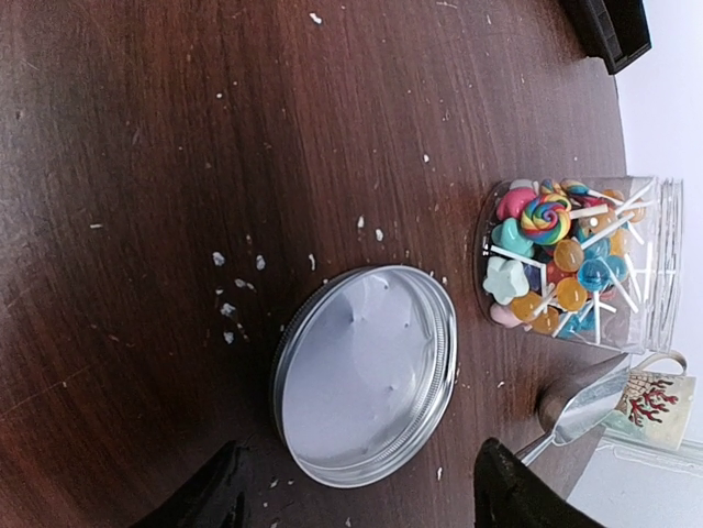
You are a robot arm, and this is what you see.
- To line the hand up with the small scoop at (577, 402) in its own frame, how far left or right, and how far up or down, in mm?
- It's 168mm right and 108mm down.
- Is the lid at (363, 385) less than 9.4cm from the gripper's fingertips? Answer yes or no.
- yes
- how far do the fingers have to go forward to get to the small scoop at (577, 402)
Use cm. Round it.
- Roughly 11cm ahead of the tips.
